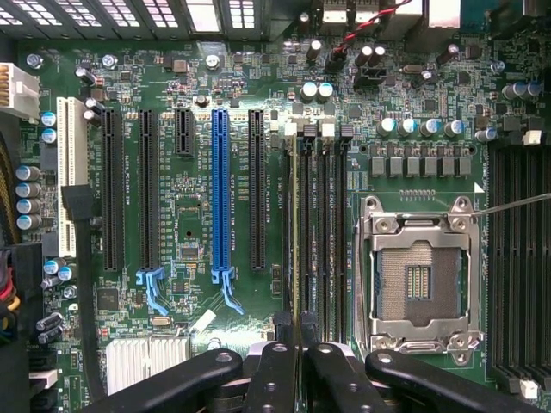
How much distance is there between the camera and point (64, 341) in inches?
7.66

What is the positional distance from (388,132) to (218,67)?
0.10 meters

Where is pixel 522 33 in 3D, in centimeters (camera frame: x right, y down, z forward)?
(15.1, -10.8, 20.5)

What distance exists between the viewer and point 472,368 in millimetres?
205

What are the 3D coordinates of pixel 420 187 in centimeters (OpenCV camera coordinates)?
(8.7, -1.4, 20.2)

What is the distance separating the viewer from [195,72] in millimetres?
195

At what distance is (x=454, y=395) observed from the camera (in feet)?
0.26

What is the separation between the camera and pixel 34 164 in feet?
0.63

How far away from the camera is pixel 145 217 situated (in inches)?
7.57

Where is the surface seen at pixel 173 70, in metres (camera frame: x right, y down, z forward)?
(-0.058, -0.081, 0.195)

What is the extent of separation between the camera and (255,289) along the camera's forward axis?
198 mm

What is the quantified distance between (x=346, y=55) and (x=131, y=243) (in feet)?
0.53

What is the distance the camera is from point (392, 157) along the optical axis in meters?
0.20

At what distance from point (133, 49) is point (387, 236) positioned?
0.598ft

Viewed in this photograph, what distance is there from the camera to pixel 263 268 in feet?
0.63

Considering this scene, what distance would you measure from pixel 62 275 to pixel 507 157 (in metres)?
0.27

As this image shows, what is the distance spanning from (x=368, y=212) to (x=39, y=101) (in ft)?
0.66

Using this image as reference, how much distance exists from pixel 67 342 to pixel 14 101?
0.14 m
